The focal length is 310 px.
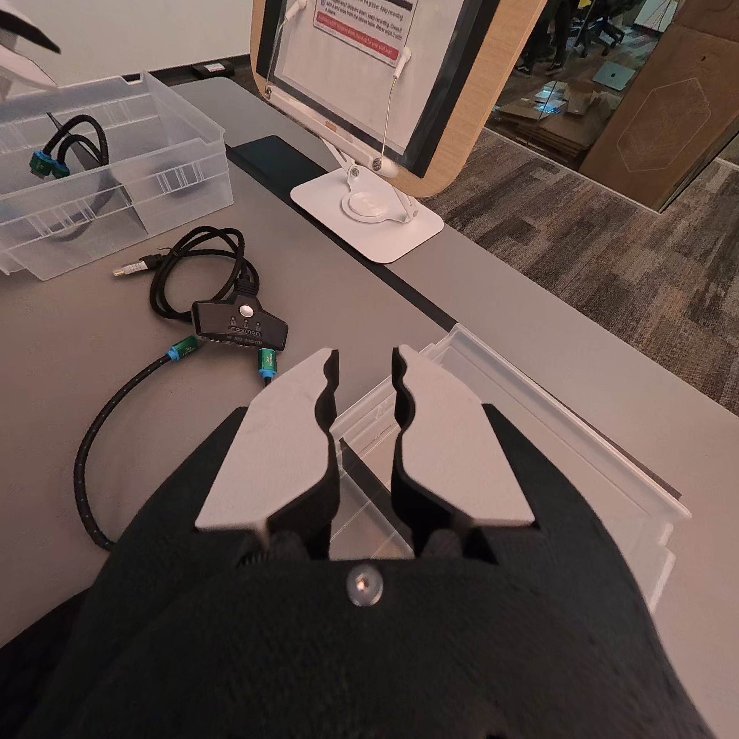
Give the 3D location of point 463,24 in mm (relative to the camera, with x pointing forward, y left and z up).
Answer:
(255, -77, 284)

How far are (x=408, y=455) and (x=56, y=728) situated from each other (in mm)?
68

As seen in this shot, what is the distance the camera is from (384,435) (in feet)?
1.067

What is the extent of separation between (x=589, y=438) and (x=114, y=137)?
73.6 cm

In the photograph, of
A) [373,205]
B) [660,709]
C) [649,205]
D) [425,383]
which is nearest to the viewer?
[660,709]

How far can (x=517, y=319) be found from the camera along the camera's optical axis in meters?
0.428

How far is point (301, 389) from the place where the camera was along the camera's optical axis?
101 millimetres

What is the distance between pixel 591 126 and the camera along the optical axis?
219.4 centimetres

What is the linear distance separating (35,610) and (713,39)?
2865mm

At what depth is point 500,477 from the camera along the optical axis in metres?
0.072

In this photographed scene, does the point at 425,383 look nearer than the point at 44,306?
Yes

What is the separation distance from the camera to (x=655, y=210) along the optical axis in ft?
6.508

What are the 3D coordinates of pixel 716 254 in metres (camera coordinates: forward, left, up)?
(1.819, -2.037, 0.672)

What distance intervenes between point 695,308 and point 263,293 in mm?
2125

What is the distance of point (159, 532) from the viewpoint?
0.062 meters

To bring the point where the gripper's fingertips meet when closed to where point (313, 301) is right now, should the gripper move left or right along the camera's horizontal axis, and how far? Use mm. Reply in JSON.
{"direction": "left", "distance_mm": 73}

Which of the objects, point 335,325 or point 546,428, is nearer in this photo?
point 546,428

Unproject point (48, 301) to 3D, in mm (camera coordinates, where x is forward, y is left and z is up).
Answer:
(364, 377, 80)

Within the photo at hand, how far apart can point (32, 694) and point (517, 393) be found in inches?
15.57

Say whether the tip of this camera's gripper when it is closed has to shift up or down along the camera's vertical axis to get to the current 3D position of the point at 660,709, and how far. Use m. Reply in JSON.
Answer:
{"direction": "down", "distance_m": 0.052}

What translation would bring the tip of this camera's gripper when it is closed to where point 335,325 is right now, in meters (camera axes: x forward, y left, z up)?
(0.246, 0.042, 0.048)

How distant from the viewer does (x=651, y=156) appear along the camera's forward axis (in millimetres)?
1850

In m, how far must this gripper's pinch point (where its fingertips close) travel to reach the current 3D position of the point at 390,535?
0.207

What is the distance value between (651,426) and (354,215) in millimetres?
488

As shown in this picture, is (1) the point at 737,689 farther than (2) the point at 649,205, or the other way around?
(2) the point at 649,205

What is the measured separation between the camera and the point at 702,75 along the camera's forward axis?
156.1 centimetres

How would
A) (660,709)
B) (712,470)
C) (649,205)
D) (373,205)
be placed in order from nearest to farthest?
1. (660,709)
2. (712,470)
3. (373,205)
4. (649,205)
